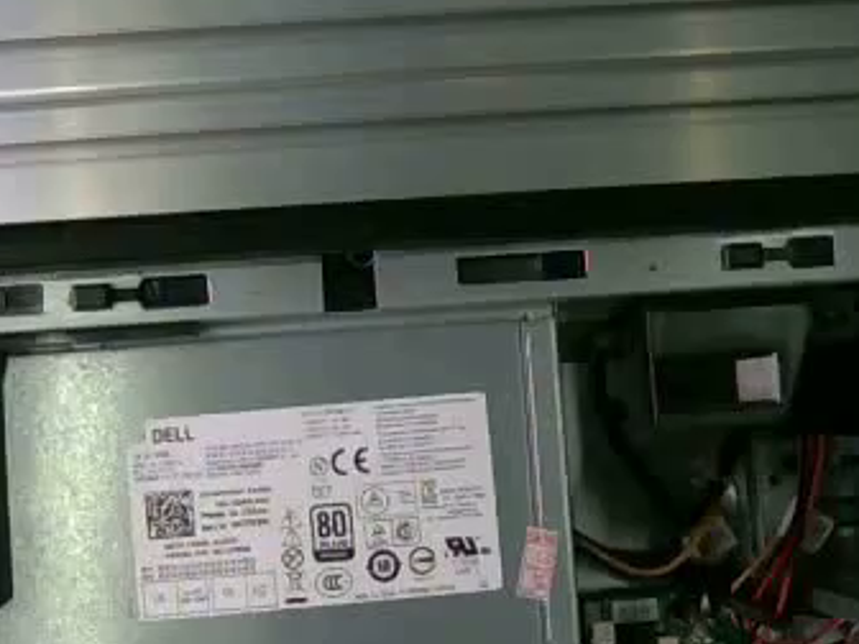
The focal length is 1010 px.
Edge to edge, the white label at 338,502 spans four centimetres.
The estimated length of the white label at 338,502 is eight centimetres.
